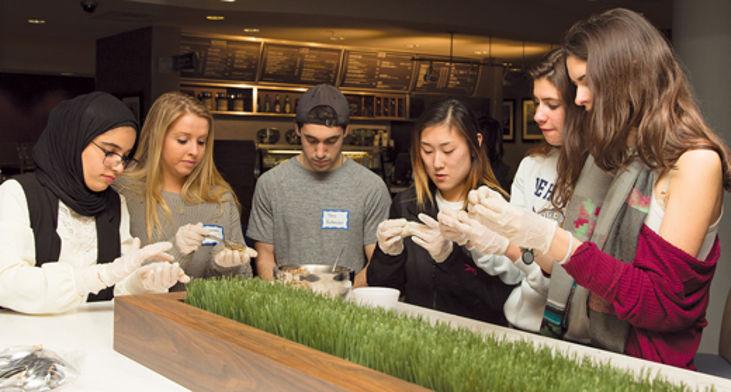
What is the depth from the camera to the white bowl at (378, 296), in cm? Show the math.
Edges: (350, 292), (398, 300)
Real size across the line of sight ≈ 13.2 cm
Size in pixels = √((398 − 350)² + (300 − 292)²) = 49 px
Focal length ≈ 590 px
Depth = focal length × real size / size in pixels = 590 × 13.2 / 49 = 158.9 cm
